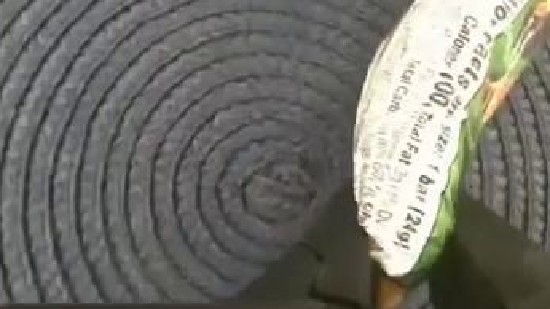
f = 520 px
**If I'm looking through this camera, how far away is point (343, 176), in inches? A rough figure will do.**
5 inches.

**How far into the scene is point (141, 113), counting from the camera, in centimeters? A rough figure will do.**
12 centimeters.

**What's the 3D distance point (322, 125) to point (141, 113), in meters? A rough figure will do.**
0.04 meters.

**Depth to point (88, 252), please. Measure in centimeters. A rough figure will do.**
12 centimeters.

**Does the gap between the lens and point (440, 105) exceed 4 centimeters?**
Yes.

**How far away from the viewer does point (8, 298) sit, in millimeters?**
122 millimeters.

